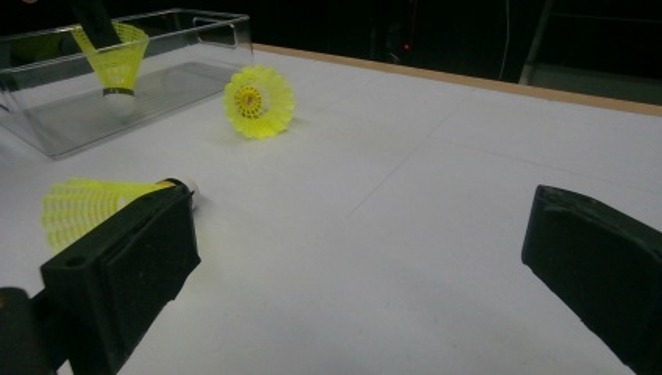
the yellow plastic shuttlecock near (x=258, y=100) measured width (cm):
6.3
